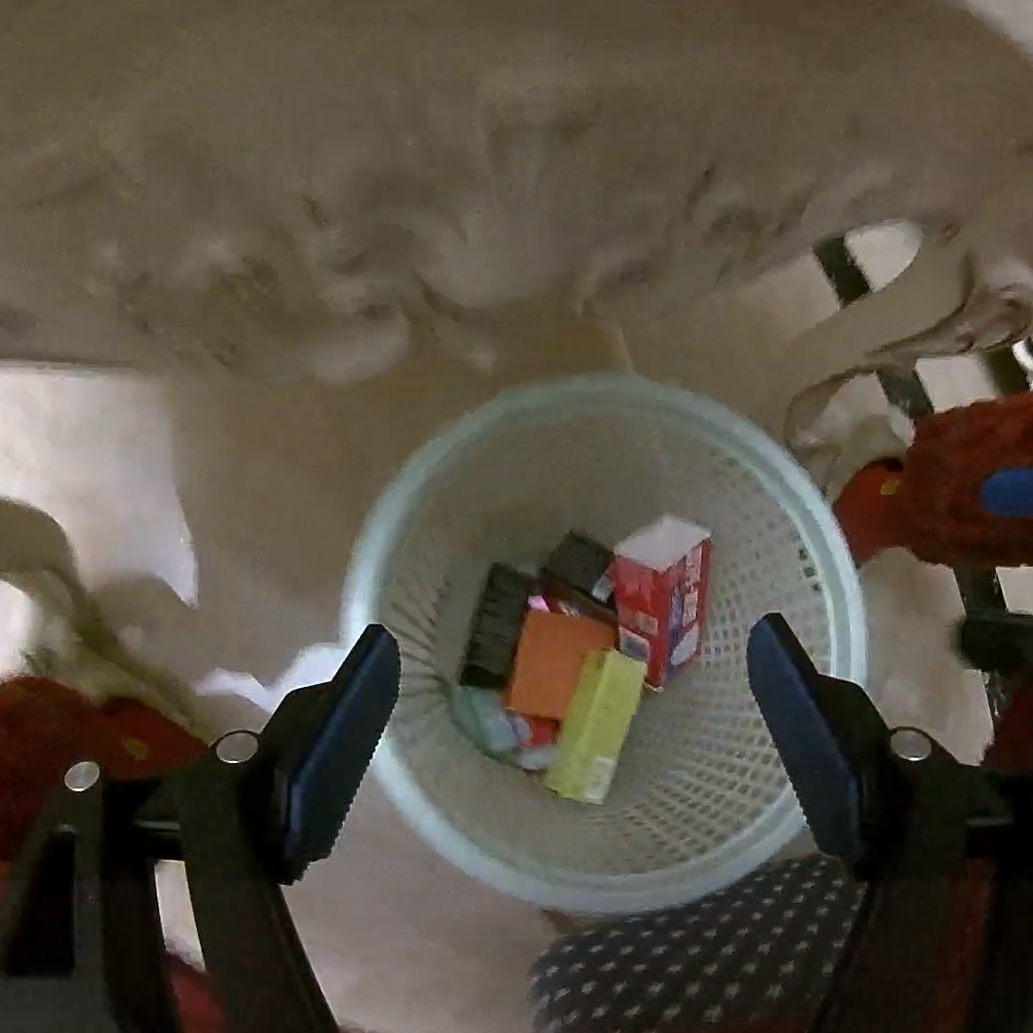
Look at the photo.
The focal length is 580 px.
Input: Once the picture is rotated 180 degrees, which would have the larger top-origin y pixel value, the carved cream table apron or the dark star-patterned slipper?
Output: The carved cream table apron
Input: If a divider is placed between the dark star-patterned slipper and the carved cream table apron, on which side of it in the image does the carved cream table apron end up, right or left?
Output: Left
Input: So that the arms' paths don't cross, which object should the right-hand arm in the image handle, the carved cream table apron or the dark star-patterned slipper?
Output: The dark star-patterned slipper
Input: Ranked by vertical place in the image, with rank 1 nearest the top edge, which of the dark star-patterned slipper or the carved cream table apron has the lower-numbered rank?
Output: The carved cream table apron
